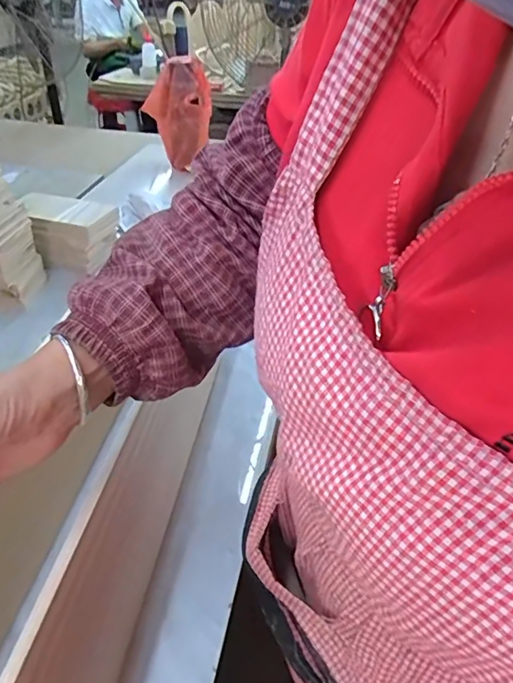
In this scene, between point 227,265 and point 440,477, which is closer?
point 440,477

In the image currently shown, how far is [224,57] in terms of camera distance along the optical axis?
2.26 metres

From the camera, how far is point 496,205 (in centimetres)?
14.4

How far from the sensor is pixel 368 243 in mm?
210

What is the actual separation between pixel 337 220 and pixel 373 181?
2.1 cm

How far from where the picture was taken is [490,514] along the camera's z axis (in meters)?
0.16

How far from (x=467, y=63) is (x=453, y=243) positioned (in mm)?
66

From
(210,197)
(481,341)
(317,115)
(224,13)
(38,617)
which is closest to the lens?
(481,341)

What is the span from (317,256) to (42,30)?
237.7 centimetres

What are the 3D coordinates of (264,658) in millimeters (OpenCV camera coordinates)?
(17, 676, 1114)

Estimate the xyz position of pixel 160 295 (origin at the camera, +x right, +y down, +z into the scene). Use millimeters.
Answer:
(-62, -29, 337)

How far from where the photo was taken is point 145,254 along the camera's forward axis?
14.16 inches

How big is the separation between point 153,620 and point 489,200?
471mm

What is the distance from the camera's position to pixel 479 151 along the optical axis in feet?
0.60

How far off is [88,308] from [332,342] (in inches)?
7.07

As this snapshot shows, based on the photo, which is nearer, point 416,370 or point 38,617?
point 416,370

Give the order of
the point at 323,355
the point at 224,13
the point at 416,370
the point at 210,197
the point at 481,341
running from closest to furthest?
1. the point at 481,341
2. the point at 416,370
3. the point at 323,355
4. the point at 210,197
5. the point at 224,13

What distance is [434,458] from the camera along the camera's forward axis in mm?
169

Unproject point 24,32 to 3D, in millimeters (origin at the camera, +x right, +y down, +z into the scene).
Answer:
(-891, -1190, 2008)

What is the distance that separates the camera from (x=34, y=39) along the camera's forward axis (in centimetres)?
201.1

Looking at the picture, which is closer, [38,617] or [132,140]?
[38,617]

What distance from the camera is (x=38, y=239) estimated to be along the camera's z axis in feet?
3.06

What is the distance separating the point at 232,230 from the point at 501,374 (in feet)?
0.76
